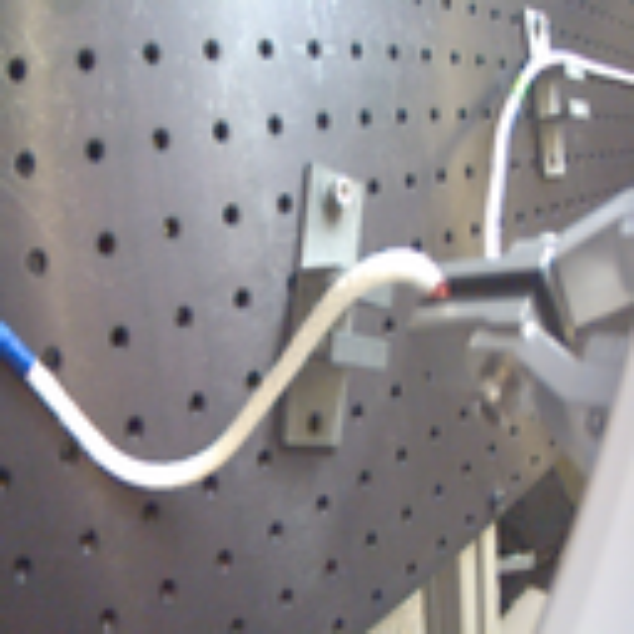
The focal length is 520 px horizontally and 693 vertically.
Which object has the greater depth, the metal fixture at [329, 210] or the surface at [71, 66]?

the metal fixture at [329, 210]

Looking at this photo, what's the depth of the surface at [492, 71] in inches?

11.7 inches

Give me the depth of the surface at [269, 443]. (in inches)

8.2 inches

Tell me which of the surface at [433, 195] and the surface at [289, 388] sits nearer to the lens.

the surface at [289, 388]

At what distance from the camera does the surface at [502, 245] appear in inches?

12.0 inches

